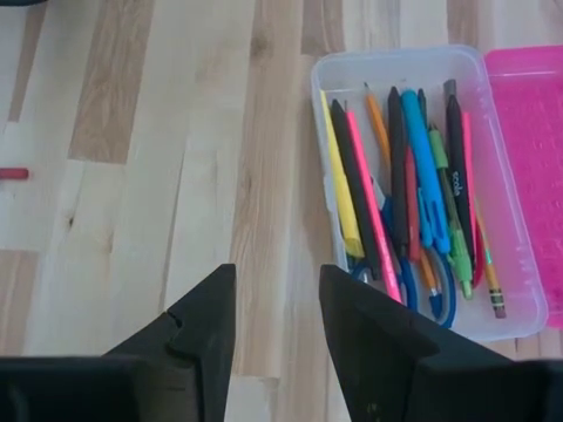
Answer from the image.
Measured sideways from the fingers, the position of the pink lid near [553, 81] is 259 millimeters right.
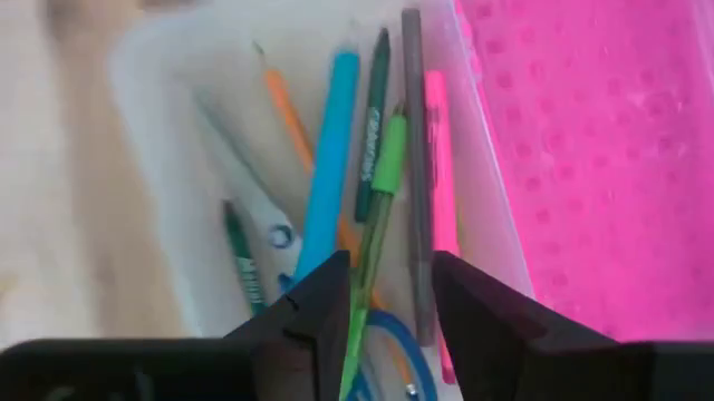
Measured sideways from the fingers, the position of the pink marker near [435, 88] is 21 millimeters right.
